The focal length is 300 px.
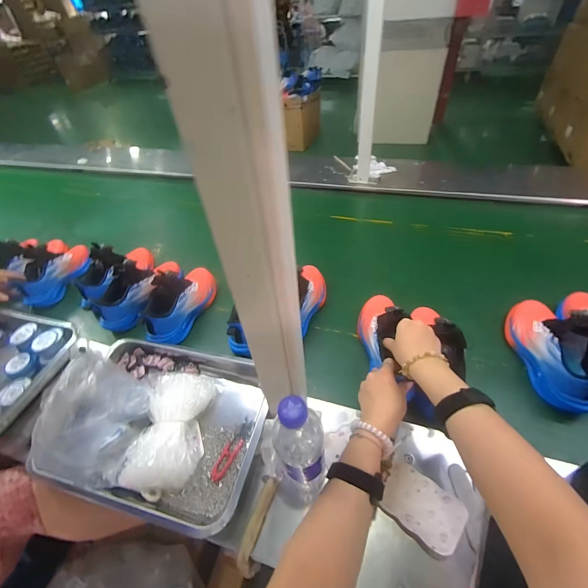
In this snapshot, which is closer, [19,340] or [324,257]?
[19,340]

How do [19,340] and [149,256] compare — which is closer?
[19,340]

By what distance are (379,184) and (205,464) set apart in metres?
1.023

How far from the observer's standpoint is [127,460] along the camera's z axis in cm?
43.8

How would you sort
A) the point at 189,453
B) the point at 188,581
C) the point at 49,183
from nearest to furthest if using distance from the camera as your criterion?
1. the point at 189,453
2. the point at 188,581
3. the point at 49,183

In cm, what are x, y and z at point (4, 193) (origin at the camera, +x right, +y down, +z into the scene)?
(-104.8, -36.3, 109.6)

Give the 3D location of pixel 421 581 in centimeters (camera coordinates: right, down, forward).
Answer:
(16.4, 37.1, 39.0)

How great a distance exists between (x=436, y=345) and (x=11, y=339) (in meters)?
0.845

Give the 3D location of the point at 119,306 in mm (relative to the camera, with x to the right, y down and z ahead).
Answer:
(-411, 30, 711)

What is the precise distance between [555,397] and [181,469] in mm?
622

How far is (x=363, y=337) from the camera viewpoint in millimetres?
630

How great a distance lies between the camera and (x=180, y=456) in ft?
1.485

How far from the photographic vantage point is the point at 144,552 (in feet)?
2.235

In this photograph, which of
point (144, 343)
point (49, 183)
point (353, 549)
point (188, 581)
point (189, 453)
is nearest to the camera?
point (353, 549)

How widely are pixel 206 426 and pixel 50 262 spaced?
2.131 ft

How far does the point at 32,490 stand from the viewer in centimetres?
51.4

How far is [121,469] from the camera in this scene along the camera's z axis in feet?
1.432

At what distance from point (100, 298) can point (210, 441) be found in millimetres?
425

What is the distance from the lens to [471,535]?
0.402 meters

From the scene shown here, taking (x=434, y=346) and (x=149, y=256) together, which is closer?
(x=434, y=346)

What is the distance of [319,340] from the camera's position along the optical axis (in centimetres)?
91.4

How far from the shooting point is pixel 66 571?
73.5 centimetres

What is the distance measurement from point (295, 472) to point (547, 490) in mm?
285
